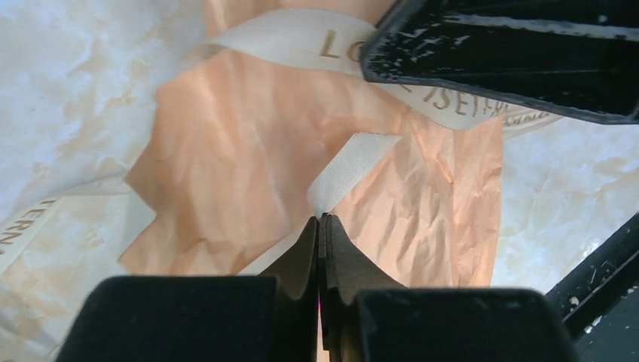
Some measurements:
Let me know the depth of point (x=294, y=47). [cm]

12.1 cm

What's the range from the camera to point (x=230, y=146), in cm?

15.3 cm

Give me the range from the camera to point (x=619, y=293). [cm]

24.9 cm

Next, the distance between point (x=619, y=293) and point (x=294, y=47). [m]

0.303 m

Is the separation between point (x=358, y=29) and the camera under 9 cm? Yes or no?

no

